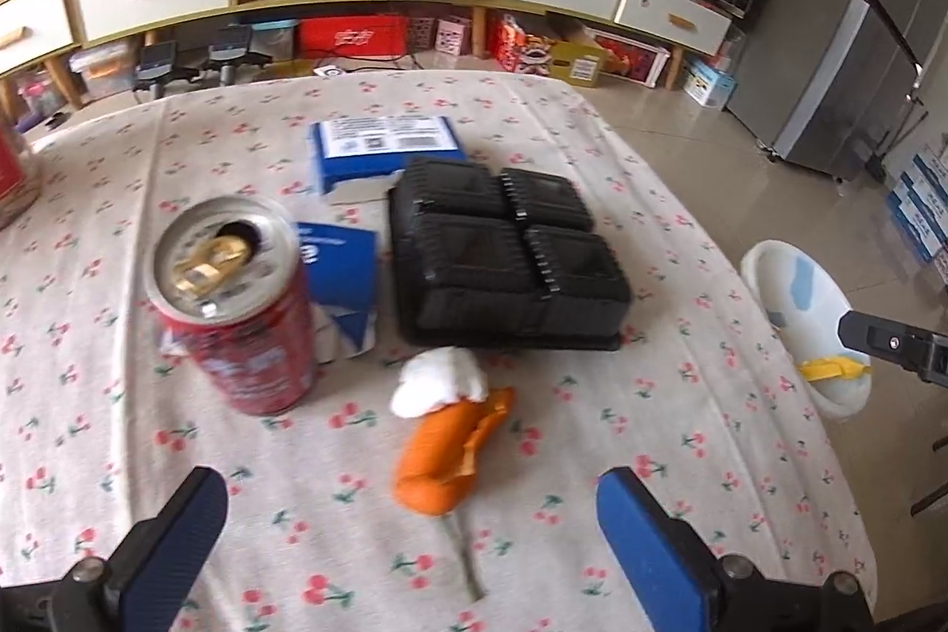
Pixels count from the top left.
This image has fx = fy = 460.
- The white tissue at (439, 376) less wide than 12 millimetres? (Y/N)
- N
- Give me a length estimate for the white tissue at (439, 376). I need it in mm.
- 36 millimetres, roughly.
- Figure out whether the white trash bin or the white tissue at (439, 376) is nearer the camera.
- The white tissue is in front.
